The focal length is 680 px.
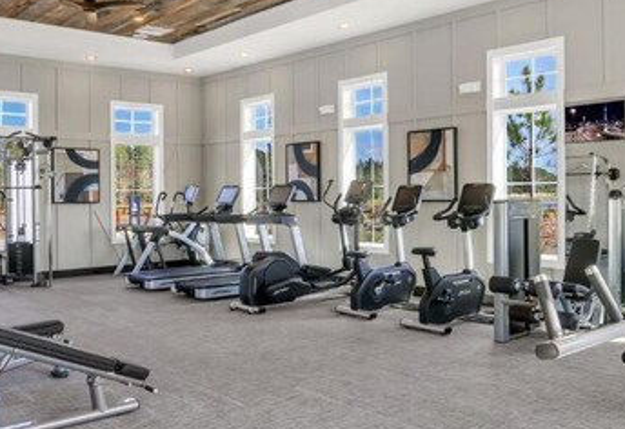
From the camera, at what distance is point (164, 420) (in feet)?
12.8

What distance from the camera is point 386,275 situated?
278 inches

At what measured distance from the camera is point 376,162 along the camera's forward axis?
9.11 metres

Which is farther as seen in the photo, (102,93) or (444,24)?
(102,93)

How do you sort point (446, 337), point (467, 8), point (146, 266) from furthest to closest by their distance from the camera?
point (146, 266)
point (467, 8)
point (446, 337)

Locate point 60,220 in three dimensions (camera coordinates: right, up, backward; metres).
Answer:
(-3.92, -0.09, -10.95)

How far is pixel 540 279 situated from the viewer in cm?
151

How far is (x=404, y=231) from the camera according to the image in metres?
8.69

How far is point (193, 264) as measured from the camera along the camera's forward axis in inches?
440

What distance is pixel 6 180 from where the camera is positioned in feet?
34.2

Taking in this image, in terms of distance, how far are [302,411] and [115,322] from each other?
3549 mm

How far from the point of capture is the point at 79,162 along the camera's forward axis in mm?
11101

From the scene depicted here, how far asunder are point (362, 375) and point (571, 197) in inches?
131

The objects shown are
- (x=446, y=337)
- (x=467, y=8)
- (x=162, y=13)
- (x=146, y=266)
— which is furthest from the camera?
(x=146, y=266)

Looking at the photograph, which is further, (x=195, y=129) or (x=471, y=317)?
(x=195, y=129)

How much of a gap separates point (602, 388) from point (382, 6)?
5049 mm

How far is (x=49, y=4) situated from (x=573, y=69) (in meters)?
6.44

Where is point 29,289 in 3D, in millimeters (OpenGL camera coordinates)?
(-3844, -1024, -9608)

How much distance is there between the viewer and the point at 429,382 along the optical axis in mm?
4521

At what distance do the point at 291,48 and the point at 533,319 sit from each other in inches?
227

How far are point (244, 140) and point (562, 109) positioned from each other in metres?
6.03

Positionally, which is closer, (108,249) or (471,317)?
(471,317)

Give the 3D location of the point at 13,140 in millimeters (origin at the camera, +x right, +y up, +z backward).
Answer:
(-4419, 1103, -10393)
